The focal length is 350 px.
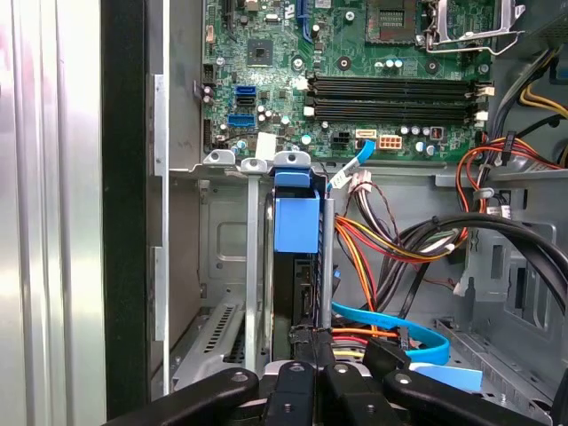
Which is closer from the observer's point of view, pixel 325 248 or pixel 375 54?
pixel 325 248

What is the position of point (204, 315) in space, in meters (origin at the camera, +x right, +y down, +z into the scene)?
(-0.070, 0.086, 0.308)

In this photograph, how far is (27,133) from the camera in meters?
0.322

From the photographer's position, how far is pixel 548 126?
310 millimetres

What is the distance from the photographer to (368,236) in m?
0.251

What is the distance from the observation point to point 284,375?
0.108 m

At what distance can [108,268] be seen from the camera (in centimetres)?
15.4

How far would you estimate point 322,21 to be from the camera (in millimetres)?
295

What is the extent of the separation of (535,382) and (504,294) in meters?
0.063

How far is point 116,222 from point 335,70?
22.6cm

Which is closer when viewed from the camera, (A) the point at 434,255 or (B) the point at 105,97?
(B) the point at 105,97

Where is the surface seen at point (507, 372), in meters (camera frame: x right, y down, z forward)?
(0.153, 0.106, 0.237)

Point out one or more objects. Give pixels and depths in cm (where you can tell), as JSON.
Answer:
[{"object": "blue flat cable", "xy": [430, 354]}, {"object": "disk", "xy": [295, 223], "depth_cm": 16.8}]

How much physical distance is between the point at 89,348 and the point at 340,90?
336 mm

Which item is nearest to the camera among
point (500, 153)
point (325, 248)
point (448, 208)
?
point (325, 248)

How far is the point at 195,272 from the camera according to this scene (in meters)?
0.303

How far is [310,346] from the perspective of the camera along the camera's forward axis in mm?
145

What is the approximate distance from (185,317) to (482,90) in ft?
0.969
